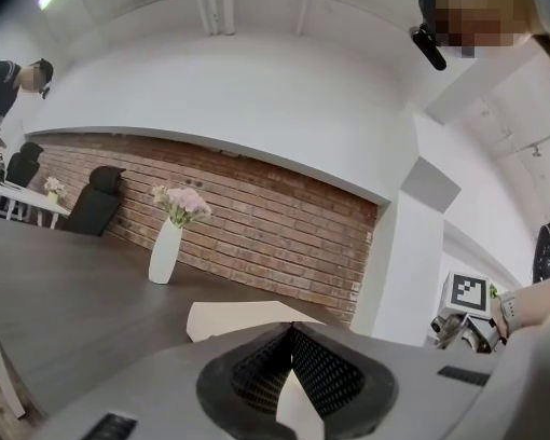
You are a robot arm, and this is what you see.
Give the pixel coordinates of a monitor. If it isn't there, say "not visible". not visible
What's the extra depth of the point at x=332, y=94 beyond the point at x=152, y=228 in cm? 13.8 centimetres
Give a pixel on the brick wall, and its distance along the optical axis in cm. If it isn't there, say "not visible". x=270, y=220, 90.6 centimetres
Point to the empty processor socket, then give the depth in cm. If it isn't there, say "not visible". not visible
